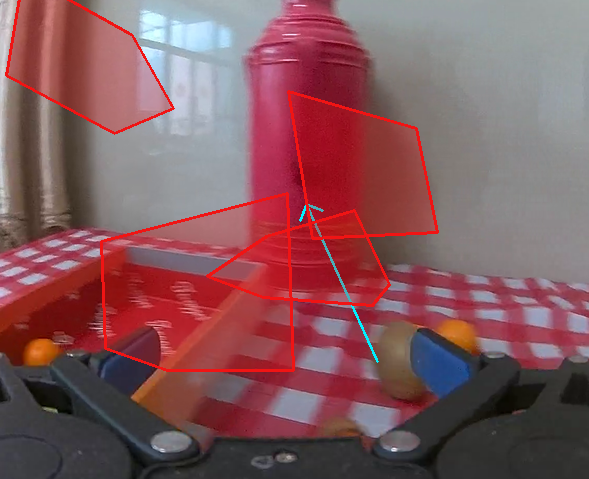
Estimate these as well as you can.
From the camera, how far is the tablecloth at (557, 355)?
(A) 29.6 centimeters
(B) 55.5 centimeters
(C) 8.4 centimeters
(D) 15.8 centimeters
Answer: A
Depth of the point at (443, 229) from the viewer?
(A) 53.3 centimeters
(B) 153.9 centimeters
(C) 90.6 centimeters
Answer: A
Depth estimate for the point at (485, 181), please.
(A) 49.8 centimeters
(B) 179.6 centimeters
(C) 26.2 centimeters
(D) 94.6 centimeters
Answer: A
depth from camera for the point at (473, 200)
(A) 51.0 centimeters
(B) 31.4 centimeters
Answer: A
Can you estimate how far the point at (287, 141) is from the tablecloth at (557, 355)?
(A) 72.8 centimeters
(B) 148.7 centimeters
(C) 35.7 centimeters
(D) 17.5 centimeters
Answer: C
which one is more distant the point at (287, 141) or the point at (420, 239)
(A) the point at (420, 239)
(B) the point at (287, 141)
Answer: A
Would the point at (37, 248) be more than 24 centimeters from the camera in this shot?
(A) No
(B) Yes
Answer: B
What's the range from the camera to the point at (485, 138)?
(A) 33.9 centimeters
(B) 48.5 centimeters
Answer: B
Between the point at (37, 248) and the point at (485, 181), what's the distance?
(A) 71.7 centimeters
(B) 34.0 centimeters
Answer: A
